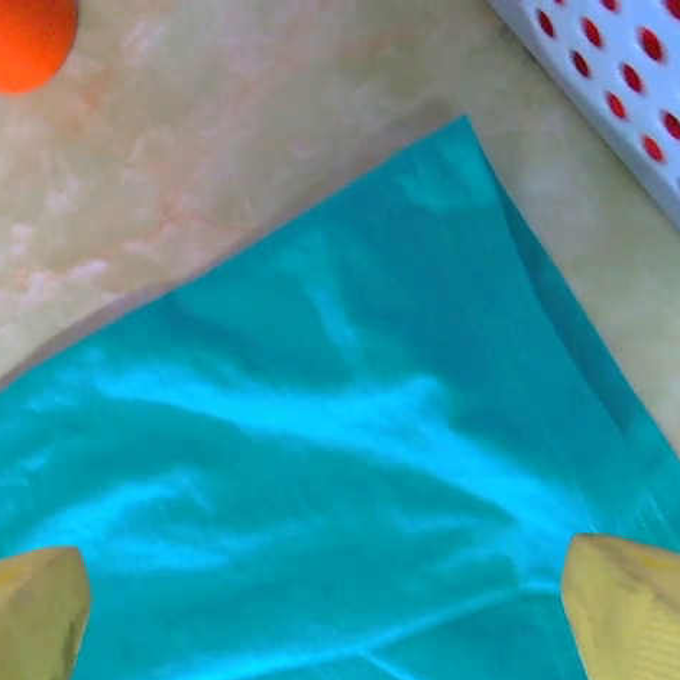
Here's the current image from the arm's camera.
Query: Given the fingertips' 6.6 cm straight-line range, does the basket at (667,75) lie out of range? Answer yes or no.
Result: yes
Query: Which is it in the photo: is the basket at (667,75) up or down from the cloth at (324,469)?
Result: up
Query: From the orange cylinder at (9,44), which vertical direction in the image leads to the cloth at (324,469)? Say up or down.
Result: down
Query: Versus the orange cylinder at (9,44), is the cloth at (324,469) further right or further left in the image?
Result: right
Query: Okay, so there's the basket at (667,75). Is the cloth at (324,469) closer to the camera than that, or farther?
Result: farther
